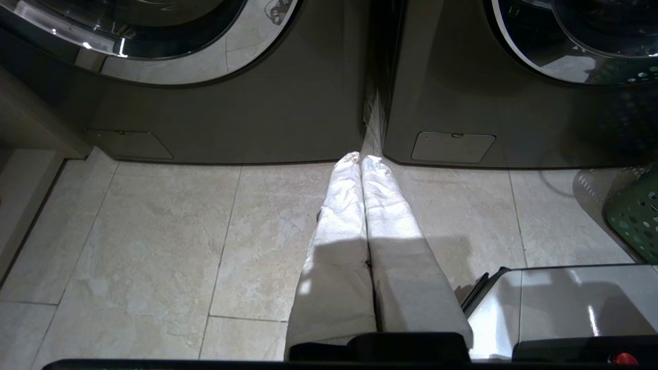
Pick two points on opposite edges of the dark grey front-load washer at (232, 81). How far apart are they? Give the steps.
Physical size: about 66.1 cm
Edge pixels: (22, 81), (363, 81)
Size in the image = 363 - 22 = 341 px
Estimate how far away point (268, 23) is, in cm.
49.8
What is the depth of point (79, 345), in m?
0.703
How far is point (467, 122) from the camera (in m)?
0.677
